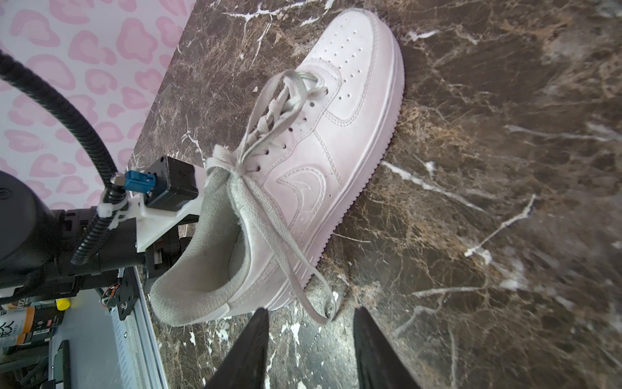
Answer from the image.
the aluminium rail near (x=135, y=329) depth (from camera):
41 cm
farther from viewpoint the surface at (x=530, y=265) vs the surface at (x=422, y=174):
The surface at (x=422, y=174)
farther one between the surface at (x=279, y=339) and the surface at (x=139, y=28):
The surface at (x=139, y=28)
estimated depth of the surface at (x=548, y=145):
14 cm
